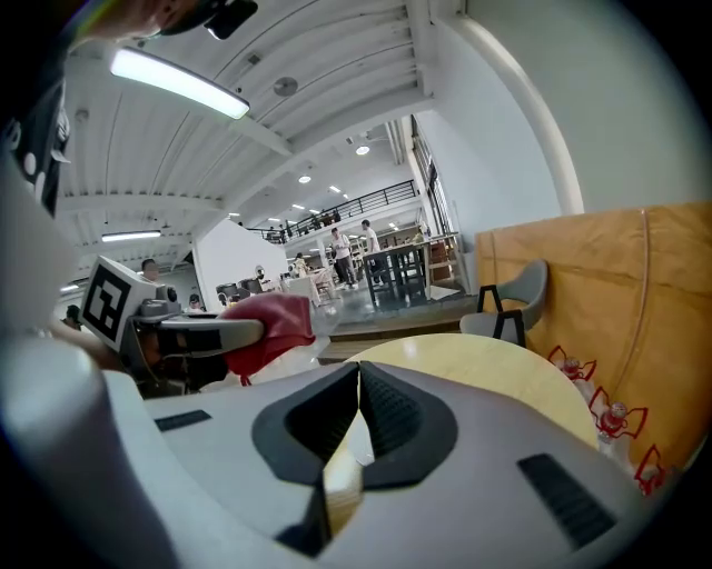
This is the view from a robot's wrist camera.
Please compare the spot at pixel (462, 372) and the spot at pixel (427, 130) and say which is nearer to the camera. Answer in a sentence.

Between the spot at pixel (462, 372) and the spot at pixel (427, 130), the lens is nearest to the spot at pixel (462, 372).

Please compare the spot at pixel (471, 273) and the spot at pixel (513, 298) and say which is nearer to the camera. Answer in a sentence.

Between the spot at pixel (471, 273) and the spot at pixel (513, 298), the lens is nearest to the spot at pixel (513, 298).

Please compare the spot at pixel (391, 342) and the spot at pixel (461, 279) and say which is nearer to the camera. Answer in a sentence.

Between the spot at pixel (391, 342) and the spot at pixel (461, 279), the lens is nearest to the spot at pixel (391, 342).

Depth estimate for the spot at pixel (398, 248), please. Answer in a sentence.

The spot at pixel (398, 248) is at a depth of 229 centimetres.

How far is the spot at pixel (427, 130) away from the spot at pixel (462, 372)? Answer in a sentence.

Measured point to point, the spot at pixel (427, 130) and the spot at pixel (462, 372) are 331 centimetres apart.

